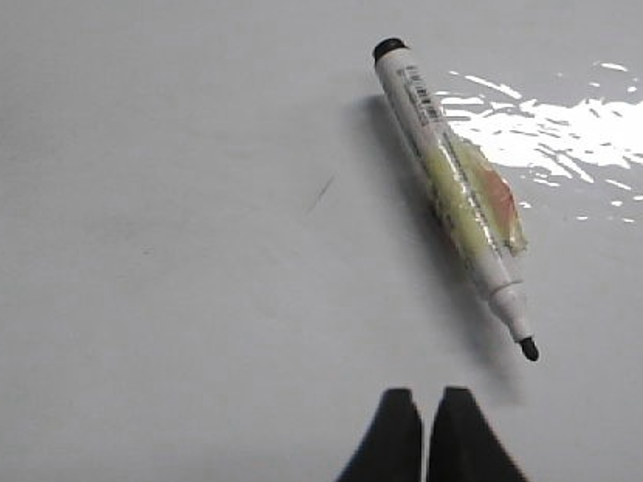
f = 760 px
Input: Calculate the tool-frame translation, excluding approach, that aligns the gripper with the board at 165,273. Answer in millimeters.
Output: left: 91 millimeters, down: 40 millimeters
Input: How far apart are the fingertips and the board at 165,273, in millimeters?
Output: 183 millimeters
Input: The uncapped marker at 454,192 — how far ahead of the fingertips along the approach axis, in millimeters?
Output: 153 millimeters
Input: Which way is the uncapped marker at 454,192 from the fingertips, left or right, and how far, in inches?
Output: right: 0.5 inches
